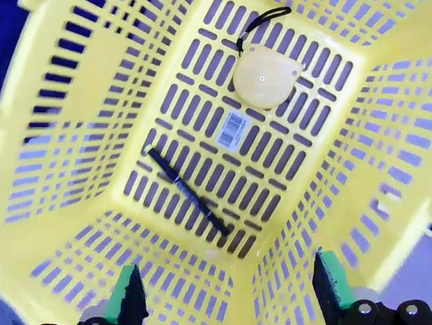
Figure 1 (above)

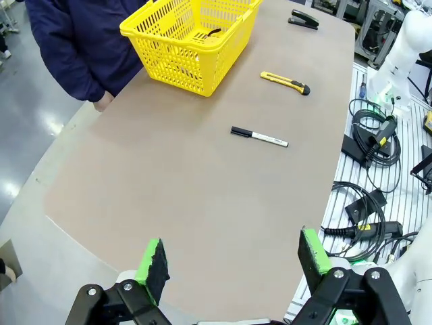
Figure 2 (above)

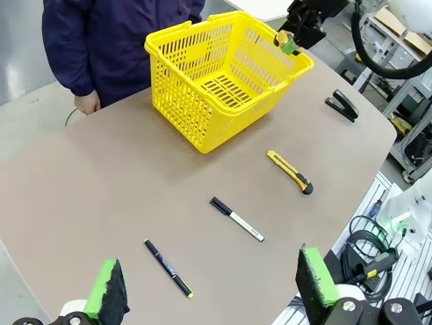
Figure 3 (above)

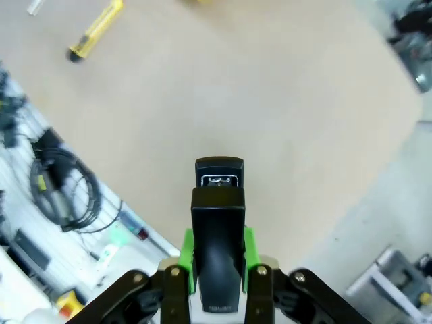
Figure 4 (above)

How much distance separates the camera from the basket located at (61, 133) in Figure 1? 22.2 cm.
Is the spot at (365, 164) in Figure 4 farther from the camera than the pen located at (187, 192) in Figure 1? Yep.
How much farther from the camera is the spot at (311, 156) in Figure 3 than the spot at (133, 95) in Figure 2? 21.4 cm.
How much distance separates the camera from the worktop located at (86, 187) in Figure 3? 59.4 cm.
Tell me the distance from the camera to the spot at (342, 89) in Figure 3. 108.8 cm.
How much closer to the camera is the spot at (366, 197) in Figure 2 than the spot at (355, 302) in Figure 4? 94.7 cm.
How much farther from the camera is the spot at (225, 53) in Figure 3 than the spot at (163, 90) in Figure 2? 23.3 cm.
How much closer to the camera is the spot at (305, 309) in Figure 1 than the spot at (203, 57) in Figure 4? 18.8 cm.
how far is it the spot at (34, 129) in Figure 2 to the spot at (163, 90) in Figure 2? 175.8 cm.
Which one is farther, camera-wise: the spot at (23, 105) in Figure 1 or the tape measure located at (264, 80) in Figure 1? The tape measure located at (264, 80) in Figure 1.
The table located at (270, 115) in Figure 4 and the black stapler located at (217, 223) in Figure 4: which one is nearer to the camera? The black stapler.
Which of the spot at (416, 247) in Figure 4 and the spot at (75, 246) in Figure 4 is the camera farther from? The spot at (416, 247) in Figure 4.
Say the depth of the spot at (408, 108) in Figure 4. 40.5 cm.
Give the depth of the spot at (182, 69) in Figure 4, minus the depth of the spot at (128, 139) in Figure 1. 5.6 cm.
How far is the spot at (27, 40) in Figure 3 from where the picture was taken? 200.7 cm.
